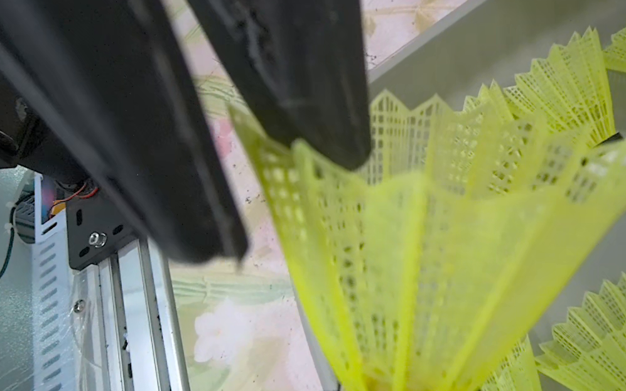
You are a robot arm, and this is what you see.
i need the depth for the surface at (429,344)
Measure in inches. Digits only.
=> 2.7
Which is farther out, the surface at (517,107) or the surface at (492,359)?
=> surface at (517,107)
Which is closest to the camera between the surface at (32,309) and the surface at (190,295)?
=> surface at (190,295)
